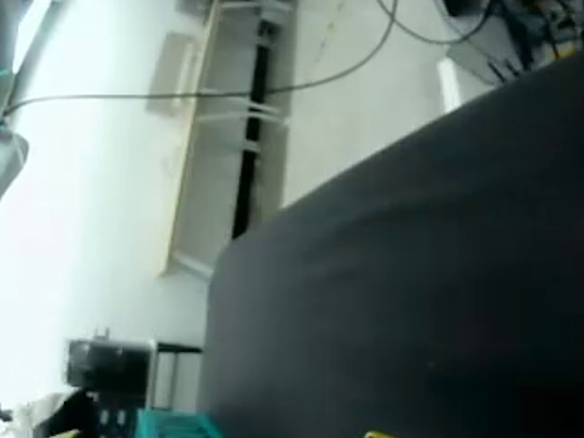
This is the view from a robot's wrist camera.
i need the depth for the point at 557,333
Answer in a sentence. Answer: The distance from the camera to the point at 557,333 is 18 cm.
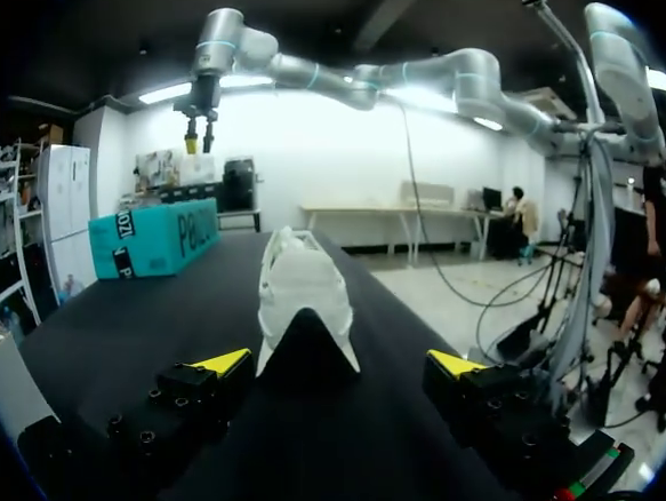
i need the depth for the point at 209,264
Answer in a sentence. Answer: The distance from the camera to the point at 209,264 is 54 cm.
